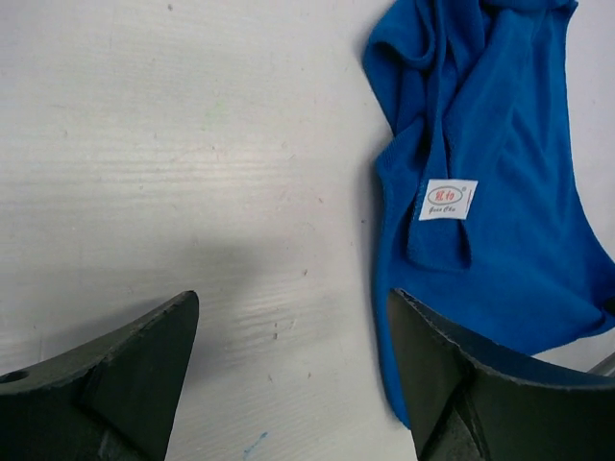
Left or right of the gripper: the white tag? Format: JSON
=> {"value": "right"}
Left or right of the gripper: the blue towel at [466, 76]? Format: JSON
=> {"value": "right"}
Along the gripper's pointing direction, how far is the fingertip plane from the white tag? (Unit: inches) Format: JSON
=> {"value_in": 4.0}
